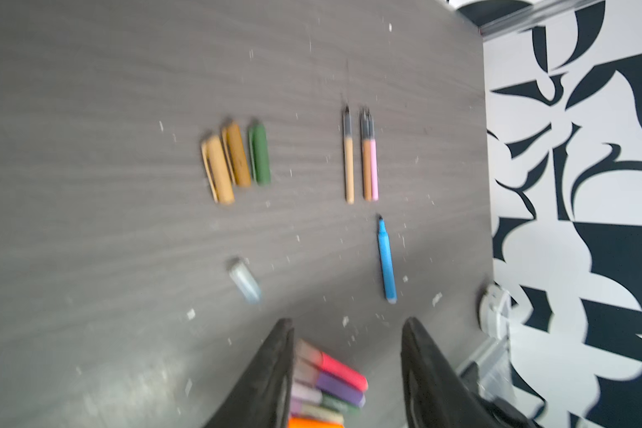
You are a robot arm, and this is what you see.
To be level with the green pen cap seen at column 256, row 133, the gripper must still advance 21.3 cm.
